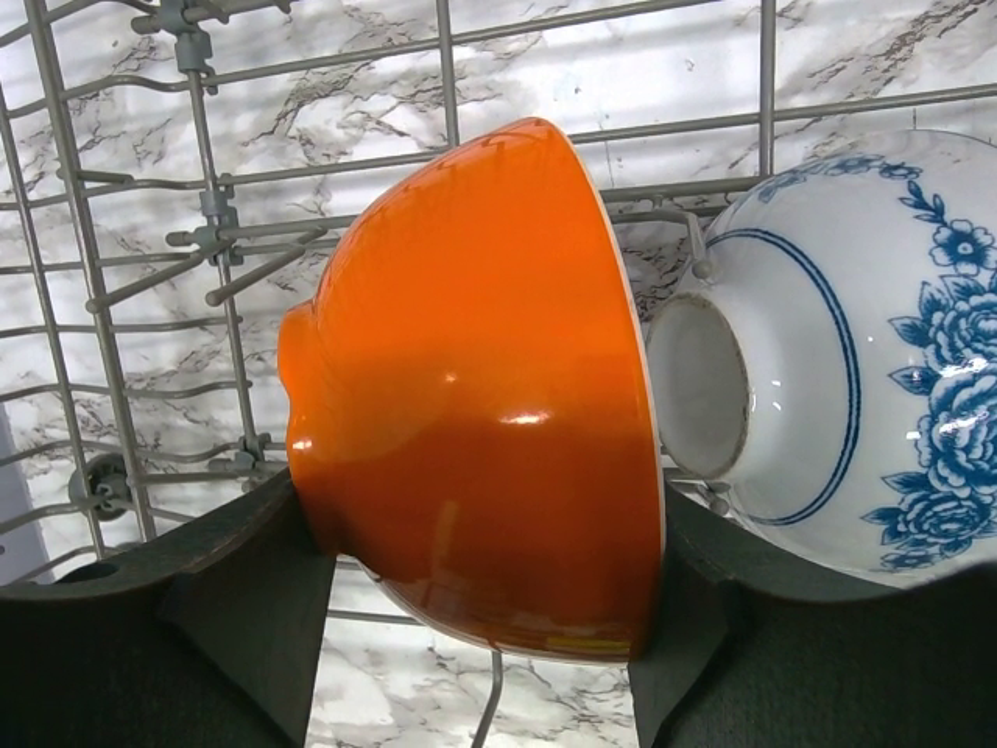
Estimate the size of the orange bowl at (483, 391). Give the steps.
True size: about 9.1 cm
Opposite edges: (435, 160), (498, 648)
Size in pixels = sqrt((498 - 435)^2 + (648 - 160)^2) = 492 px
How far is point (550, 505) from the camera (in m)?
0.09
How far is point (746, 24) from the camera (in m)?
0.23
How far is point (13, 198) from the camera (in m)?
0.33
